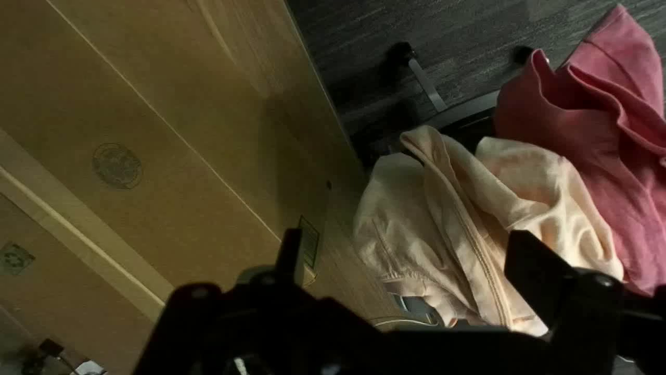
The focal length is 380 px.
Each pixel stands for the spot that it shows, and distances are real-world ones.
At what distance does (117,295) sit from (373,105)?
3.466 ft

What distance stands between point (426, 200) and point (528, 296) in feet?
0.81

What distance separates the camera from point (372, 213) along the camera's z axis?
38.3 cm

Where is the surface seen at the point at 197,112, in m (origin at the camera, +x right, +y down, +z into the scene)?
(-0.151, -0.085, 0.422)

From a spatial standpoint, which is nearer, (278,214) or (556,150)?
(556,150)

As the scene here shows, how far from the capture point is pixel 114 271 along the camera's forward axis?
1.481 ft

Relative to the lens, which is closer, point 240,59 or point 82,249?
point 82,249

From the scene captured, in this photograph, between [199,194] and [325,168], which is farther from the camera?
[325,168]

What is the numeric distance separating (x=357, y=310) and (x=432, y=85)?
0.75 meters

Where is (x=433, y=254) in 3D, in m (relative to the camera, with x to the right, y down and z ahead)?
(0.083, 0.055, 0.322)

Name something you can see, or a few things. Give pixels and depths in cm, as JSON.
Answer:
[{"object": "pink t-shirt", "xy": [583, 133], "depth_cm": 29.5}, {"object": "peach t-shirt", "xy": [442, 224], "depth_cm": 32.8}]

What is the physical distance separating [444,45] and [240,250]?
42.71 inches

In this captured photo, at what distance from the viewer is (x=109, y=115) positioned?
0.36 meters

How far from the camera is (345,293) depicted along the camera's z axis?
2.603 ft

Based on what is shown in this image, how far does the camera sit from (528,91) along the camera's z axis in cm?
32.3

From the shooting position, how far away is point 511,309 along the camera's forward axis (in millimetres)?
297

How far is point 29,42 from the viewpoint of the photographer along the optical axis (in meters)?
0.34

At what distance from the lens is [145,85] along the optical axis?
14.50 inches
